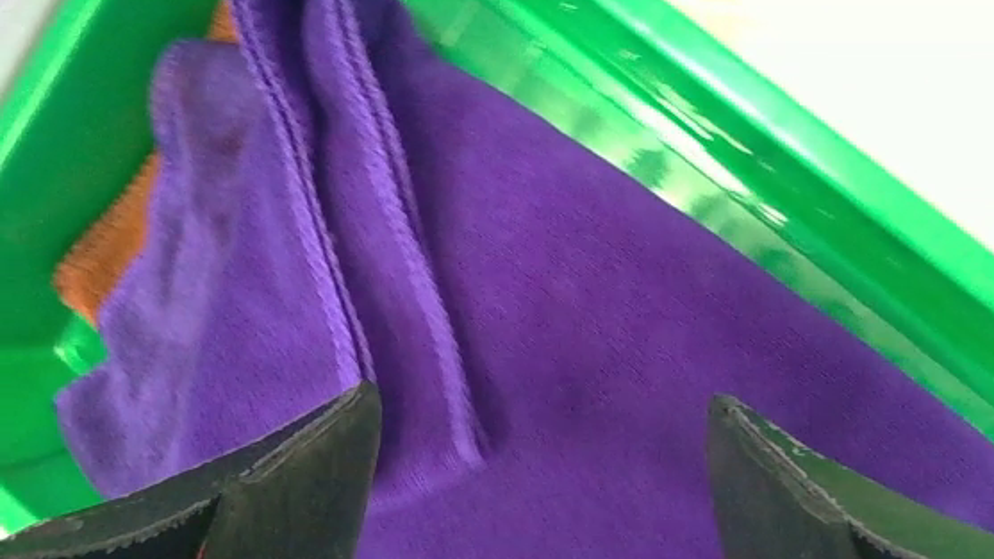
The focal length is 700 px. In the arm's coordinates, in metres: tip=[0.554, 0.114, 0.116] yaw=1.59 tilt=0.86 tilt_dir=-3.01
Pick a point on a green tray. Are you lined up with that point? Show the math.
Green tray: at (839, 252)
Spot straight below the gripper: (575, 378)
Gap right in the picture ≈ 0.081 m
Gap up in the picture ≈ 0.039 m
Picture right, in the arm's axes = (cos(yaw), sin(yaw)) = (cos(1.59), sin(1.59)) = (-0.019, 1.000)
Picture up, in the arm's axes = (-sin(yaw), cos(yaw)) = (-1.000, -0.019)
Move = gap right × picture right + gap up × picture up = 0.081 × (-0.019, 1.000) + 0.039 × (-1.000, -0.019) = (-0.041, 0.080) m
Goal = tip + move = (0.554, 0.114) + (-0.041, 0.080) = (0.513, 0.194) m
Distance to move = √((-0.041)² + 0.080²) = 0.090 m
Lined up (within 0.02 m)? 0.090 ≥ 0.02, so no
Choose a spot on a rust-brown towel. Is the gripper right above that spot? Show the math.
Rust-brown towel: at (100, 256)
Spot straight below the gripper: (575, 378)
Gap right in the picture ≈ -0.171 m
Gap up in the picture ≈ 0.036 m
Picture right, in the arm's axes = (cos(yaw), sin(yaw)) = (cos(1.59), sin(1.59)) = (-0.019, 1.000)
Picture up, in the arm's axes = (-sin(yaw), cos(yaw)) = (-1.000, -0.019)
Move = gap right × picture right + gap up × picture up = -0.171 × (-0.019, 1.000) + 0.036 × (-1.000, -0.019) = (-0.033, -0.172) m
Goal = tip + move = (0.554, 0.114) + (-0.033, -0.172) = (0.521, -0.058) m
Distance to move = √((-0.033)² + (-0.172)²) = 0.175 m
Lined up (within 0.02 m)? 0.175 ≥ 0.02, so no
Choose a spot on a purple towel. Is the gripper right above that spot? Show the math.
Purple towel: at (366, 213)
Spot straight below the gripper: (575, 378)
Gap right in the picture ≈ -0.057 m
Gap up in the picture ≈ 0.046 m
Picture right, in the arm's axes = (cos(yaw), sin(yaw)) = (cos(1.59), sin(1.59)) = (-0.019, 1.000)
Picture up, in the arm's axes = (-sin(yaw), cos(yaw)) = (-1.000, -0.019)
Move = gap right × picture right + gap up × picture up = -0.057 × (-0.019, 1.000) + 0.046 × (-1.000, -0.019) = (-0.045, -0.058) m
Goal = tip + move = (0.554, 0.114) + (-0.045, -0.058) = (0.509, 0.056) m
Distance to move = √((-0.045)² + (-0.058)²) = 0.073 m
Lined up (within 0.02 m)? 0.073 ≥ 0.02, so no
